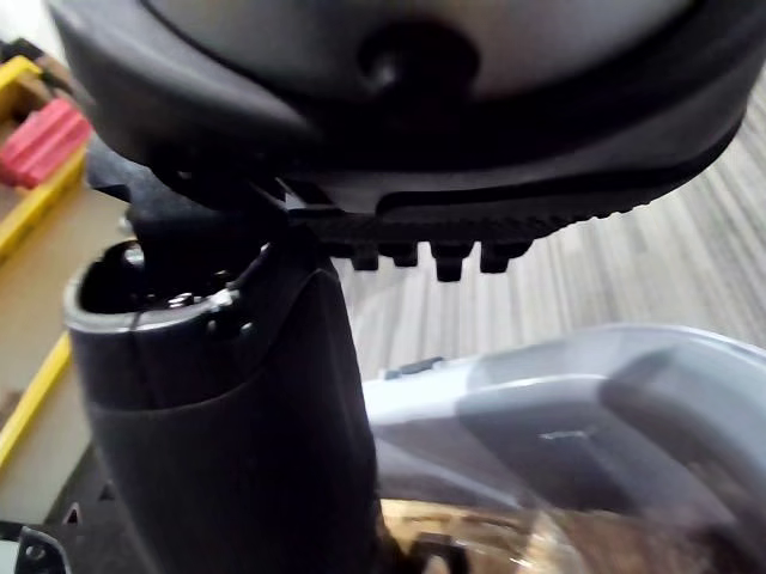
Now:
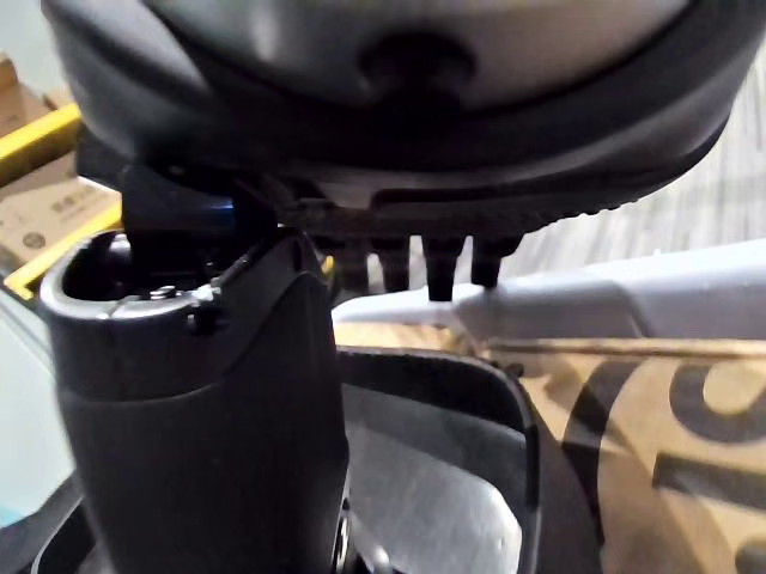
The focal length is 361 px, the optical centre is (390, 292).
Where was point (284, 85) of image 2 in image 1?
on the gripper
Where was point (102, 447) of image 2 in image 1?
on the gripper
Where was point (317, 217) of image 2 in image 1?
on the gripper
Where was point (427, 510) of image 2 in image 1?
out of view
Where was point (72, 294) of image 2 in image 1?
on the gripper
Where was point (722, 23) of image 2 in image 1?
on the gripper
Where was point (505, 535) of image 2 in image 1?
out of view
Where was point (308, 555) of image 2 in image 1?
on the gripper
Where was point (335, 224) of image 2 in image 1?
on the gripper
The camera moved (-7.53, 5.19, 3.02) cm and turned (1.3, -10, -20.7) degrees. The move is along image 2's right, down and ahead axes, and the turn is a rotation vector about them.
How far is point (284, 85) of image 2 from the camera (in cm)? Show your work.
In image 1: it moves with the camera, so can't triangulate
Estimated depth: about 4.7 cm
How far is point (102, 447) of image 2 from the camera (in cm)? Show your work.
In image 1: it moves with the camera, so can't triangulate
Estimated depth: about 4.4 cm
